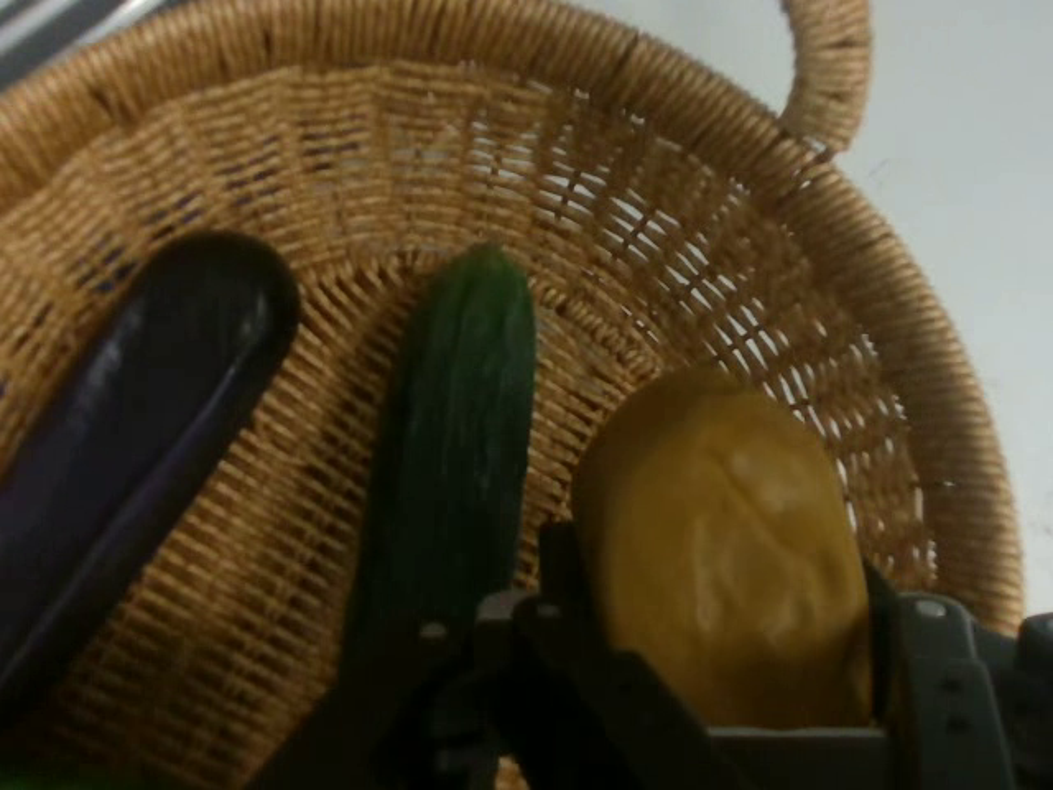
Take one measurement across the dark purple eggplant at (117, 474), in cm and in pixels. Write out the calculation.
True size ≈ 4.0 cm
Opposite edges: (38, 420), (178, 516)
Apparent size = √((178 − 38)² + (516 − 420)²) = 170 px
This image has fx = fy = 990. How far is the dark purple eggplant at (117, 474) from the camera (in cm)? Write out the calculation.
Distance = focal length × true size ÷ apparent size = 990 × 4.0 ÷ 170 = 23.3 cm
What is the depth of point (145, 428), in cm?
24.5
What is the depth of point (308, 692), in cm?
26.5
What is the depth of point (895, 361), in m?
0.253
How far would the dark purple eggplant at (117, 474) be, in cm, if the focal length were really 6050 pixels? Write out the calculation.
Distance = focal length × true size ÷ apparent size = 6050 × 4.0 ÷ 170 = 142.4 cm
